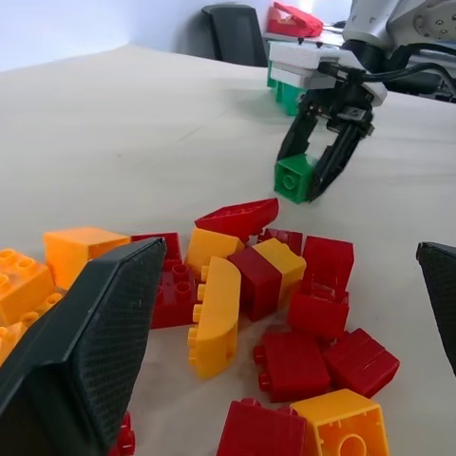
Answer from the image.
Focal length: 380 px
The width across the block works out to 3 cm.
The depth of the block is 32 cm.
